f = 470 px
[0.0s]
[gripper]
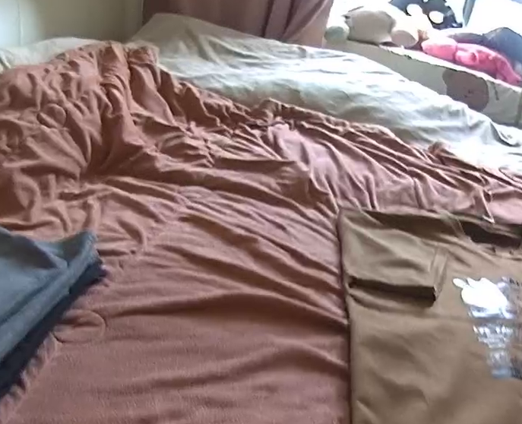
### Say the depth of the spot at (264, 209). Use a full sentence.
The spot at (264, 209) is at a depth of 28.7 inches.

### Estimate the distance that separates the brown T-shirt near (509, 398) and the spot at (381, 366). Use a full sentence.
The direct distance between the brown T-shirt near (509, 398) and the spot at (381, 366) works out to 5.4 inches.

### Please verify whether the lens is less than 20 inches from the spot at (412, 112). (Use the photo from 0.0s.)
no

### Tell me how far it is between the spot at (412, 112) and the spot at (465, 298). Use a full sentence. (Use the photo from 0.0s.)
Measured in 3D, the distance from the spot at (412, 112) to the spot at (465, 298) is 30.7 inches.

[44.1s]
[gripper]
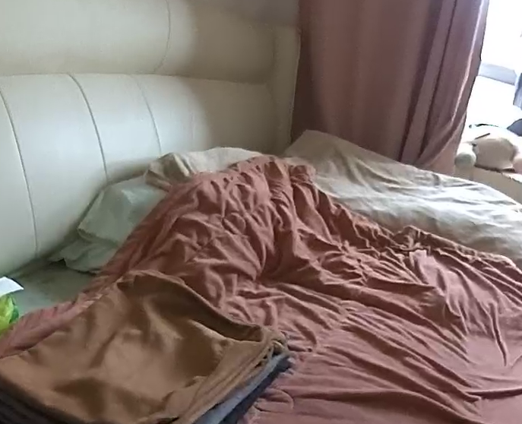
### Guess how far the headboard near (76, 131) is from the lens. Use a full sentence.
From where the picture was taken, the headboard near (76, 131) is about 35.1 inches away.

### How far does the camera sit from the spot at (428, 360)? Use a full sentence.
From the look of it, the spot at (428, 360) is 26.8 inches from the camera.

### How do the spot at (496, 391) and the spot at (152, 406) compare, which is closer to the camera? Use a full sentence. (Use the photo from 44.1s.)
In the comparison between the spot at (496, 391) and the spot at (152, 406), the closer to the camera is the spot at (152, 406).

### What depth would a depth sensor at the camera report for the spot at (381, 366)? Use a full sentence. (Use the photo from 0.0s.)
The depth at the spot at (381, 366) is 16.1 inches.

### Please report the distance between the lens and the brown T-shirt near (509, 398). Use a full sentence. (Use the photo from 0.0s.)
The brown T-shirt near (509, 398) sits 15.2 inches from the camera.

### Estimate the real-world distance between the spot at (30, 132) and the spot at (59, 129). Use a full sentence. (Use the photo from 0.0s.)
The 3D distance between the spot at (30, 132) and the spot at (59, 129) comes to 2.2 inches.

